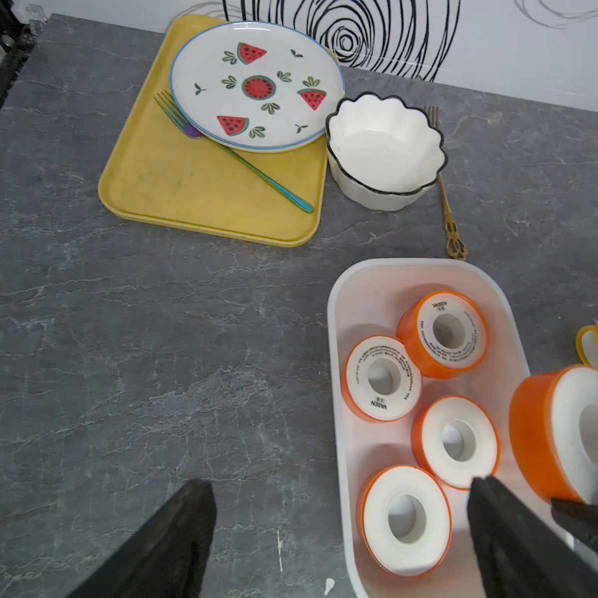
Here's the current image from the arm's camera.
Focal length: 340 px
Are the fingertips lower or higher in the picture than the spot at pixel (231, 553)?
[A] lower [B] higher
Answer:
[B]
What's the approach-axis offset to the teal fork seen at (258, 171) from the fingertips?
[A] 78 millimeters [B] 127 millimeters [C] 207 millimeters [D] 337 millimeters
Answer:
[D]
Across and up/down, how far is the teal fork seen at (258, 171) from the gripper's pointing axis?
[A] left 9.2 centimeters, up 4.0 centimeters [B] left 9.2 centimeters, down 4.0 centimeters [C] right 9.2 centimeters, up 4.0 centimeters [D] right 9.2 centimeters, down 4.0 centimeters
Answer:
[A]
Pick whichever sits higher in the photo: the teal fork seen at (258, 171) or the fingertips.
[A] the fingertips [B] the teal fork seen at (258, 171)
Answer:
[B]
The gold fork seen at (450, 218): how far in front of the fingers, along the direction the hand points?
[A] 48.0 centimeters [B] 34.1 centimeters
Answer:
[B]
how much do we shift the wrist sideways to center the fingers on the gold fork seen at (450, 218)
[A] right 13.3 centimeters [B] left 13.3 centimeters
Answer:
[A]
